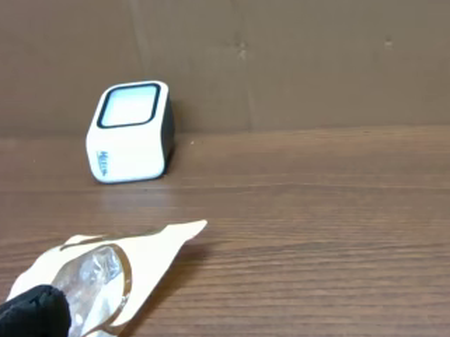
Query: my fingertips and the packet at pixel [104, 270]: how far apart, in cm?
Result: Approx. 28.4 cm
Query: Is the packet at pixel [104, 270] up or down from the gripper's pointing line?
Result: Down
